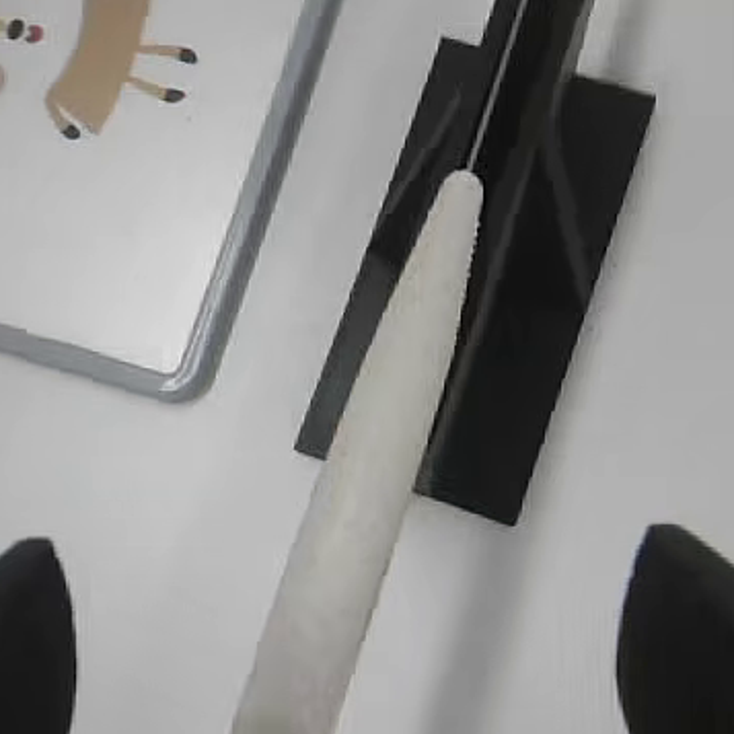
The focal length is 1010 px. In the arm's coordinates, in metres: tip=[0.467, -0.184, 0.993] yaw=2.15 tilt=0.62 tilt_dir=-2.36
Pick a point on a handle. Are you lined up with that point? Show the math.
Handle: at (358, 508)
Spot straight below the gripper: (431, 600)
Gap right in the image ≈ -0.007 m
Gap up in the image ≈ 0.019 m
Image right, in the arm's axes = (cos(yaw), sin(yaw)) = (cos(2.15), sin(2.15)) = (-0.547, 0.837)
Image up, in the arm's axes = (-sin(yaw), cos(yaw)) = (-0.837, -0.547)
Move = gap right × image right + gap up × image up = -0.007 × (-0.547, 0.837) + 0.019 × (-0.837, -0.547) = (-0.012, -0.016) m
Goal = tip + move = (0.467, -0.184) + (-0.012, -0.016) = (0.455, -0.200) m
Distance to move = √((-0.012)² + (-0.016)²) = 0.02000 m
Lined up (within 0.02 m)? 0.02000 ≥ 0.02, so no
